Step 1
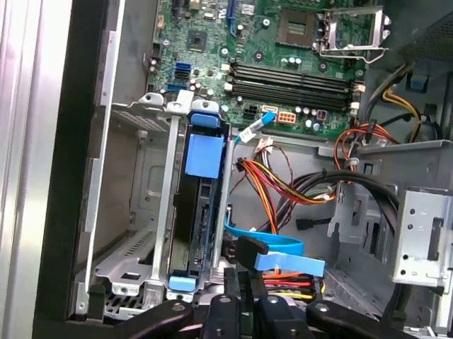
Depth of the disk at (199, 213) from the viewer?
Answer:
19cm.
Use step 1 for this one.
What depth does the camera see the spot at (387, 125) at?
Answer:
34cm.
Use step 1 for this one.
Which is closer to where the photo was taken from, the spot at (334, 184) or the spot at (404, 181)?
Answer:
The spot at (404, 181).
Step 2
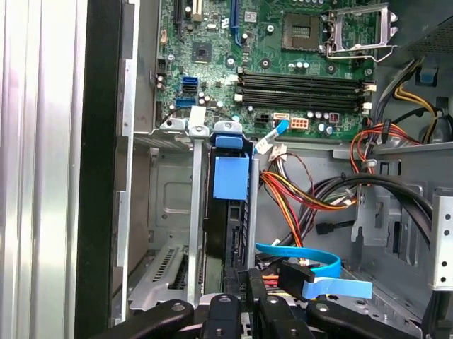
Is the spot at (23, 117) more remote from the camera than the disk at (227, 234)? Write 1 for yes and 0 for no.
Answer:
1
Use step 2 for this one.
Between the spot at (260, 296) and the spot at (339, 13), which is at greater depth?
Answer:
The spot at (339, 13).
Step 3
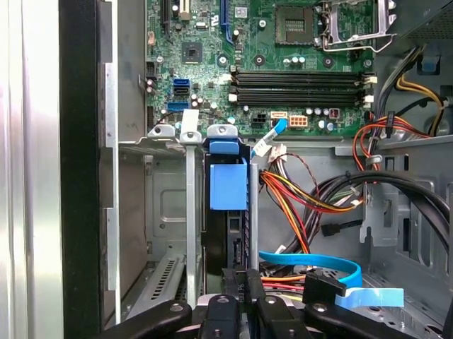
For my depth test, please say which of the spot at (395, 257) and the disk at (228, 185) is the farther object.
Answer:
The spot at (395, 257).
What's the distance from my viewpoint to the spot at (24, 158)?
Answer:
31cm.
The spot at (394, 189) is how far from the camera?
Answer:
27cm.
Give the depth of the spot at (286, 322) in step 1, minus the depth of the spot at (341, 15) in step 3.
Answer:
-21cm.
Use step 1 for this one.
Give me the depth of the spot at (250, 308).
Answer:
12cm.
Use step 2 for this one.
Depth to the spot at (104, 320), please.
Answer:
16cm.
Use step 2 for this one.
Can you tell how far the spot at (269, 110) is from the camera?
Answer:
31cm.
